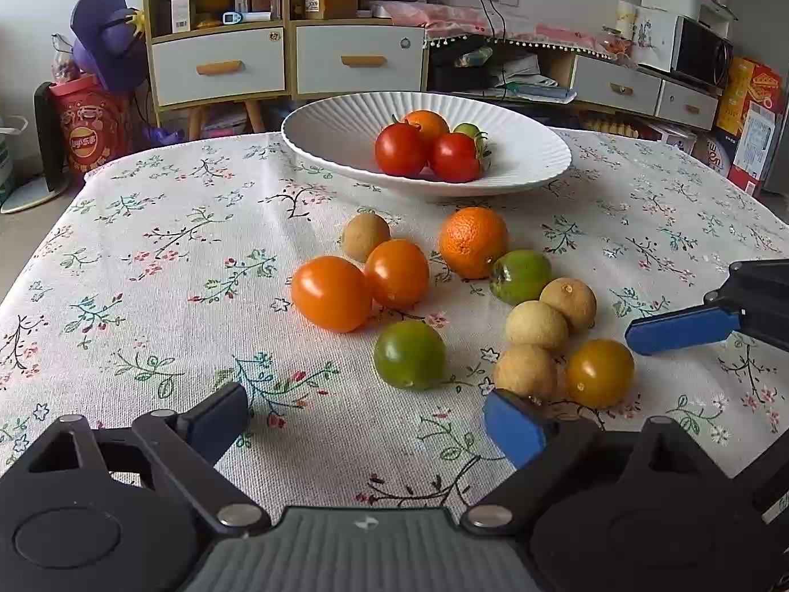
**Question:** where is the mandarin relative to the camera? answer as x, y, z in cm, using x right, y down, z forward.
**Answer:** (5.1, -2.5, 19.7)

